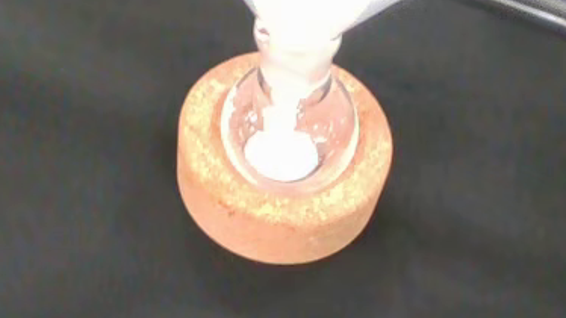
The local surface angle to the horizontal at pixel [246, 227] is 87 deg.
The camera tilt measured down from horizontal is 55 deg.
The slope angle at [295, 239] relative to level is 88 deg.
